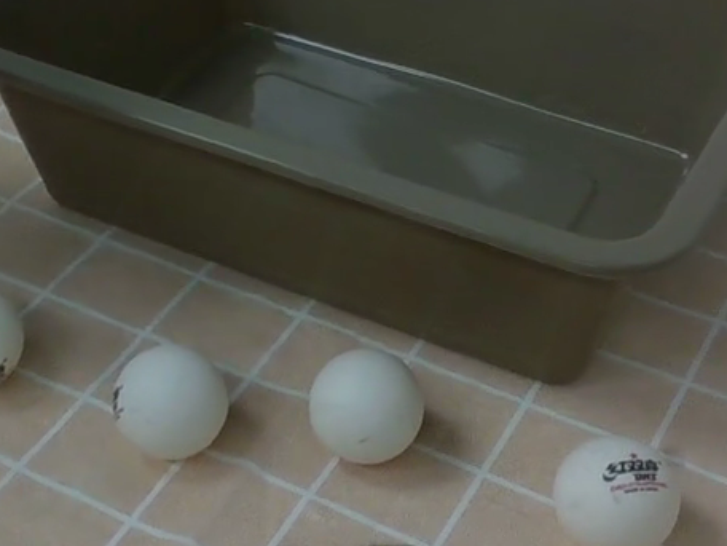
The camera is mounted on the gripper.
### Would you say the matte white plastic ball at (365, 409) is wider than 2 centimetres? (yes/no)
yes

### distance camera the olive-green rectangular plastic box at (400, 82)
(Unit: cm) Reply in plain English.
The estimated depth of the olive-green rectangular plastic box at (400, 82) from the camera is 69.2 centimetres.

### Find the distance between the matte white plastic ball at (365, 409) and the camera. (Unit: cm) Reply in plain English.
The matte white plastic ball at (365, 409) appears at a camera distance of 48.7 centimetres.

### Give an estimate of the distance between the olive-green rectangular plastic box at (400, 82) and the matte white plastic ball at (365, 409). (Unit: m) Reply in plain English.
The 3D distance between the olive-green rectangular plastic box at (400, 82) and the matte white plastic ball at (365, 409) comes to 0.249 metres.

